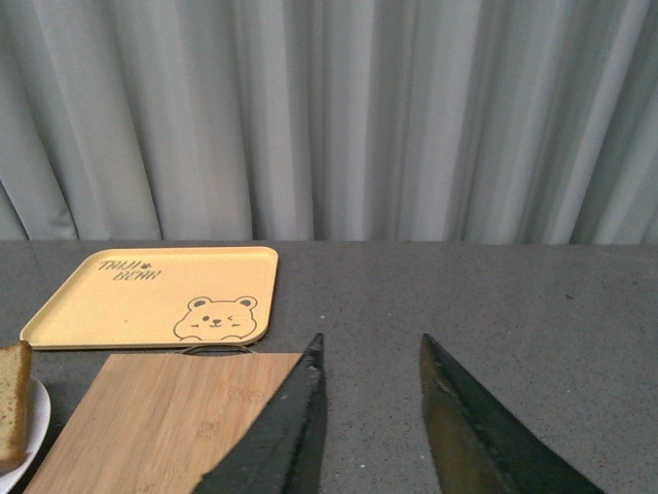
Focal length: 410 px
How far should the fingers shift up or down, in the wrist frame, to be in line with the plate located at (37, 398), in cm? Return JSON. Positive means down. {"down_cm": 26}
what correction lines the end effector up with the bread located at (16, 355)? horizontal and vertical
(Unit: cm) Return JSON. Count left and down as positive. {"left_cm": 32, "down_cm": 22}
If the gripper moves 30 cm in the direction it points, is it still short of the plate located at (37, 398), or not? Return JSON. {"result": false}
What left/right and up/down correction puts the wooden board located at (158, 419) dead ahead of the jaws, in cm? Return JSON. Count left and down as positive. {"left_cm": 18, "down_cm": 27}
